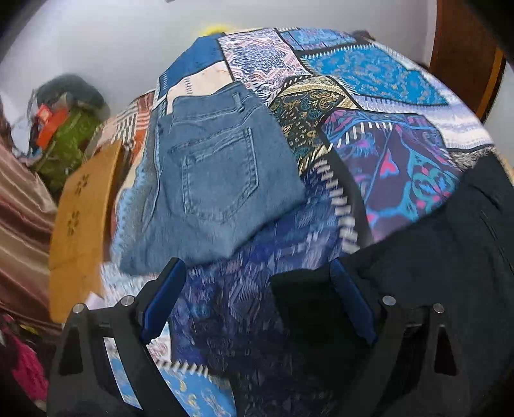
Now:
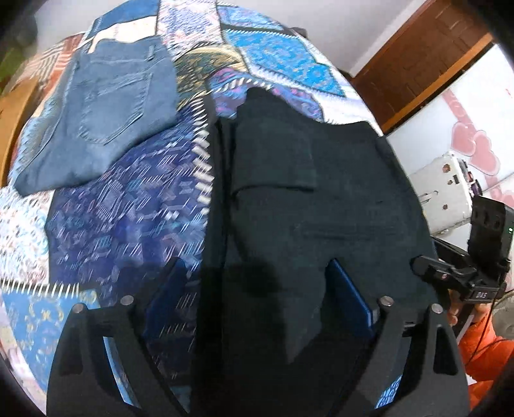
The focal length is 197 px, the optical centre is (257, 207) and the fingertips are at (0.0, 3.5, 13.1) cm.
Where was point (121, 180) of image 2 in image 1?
[257, 281]
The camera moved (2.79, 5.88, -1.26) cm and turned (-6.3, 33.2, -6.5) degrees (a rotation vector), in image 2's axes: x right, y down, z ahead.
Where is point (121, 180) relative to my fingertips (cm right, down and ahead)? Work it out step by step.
In image 1: (257, 281)
Lens distortion: too large to triangulate
Depth: about 13.5 cm
Right of the camera: about -11.4 cm
Down from the camera: about -2.2 cm
From the fingertips = (right, down, depth) - fingertips = (-11.4, -2.2, 13.5) - (0.0, 3.5, 13.1) = (-11.4, -5.7, 0.4) cm
Between the fingers? no
